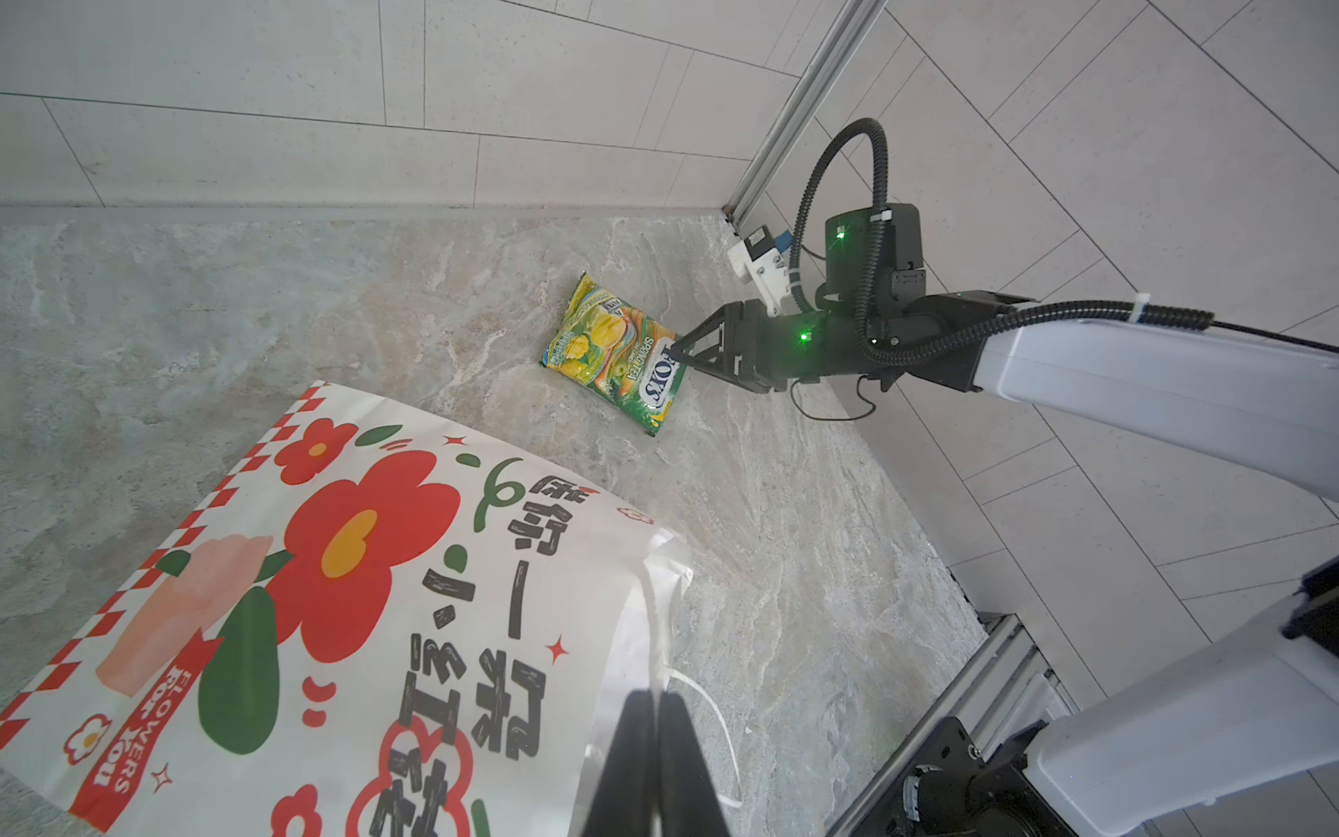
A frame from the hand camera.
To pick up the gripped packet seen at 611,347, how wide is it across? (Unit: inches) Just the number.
5.9

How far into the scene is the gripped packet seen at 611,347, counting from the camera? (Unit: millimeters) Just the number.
526

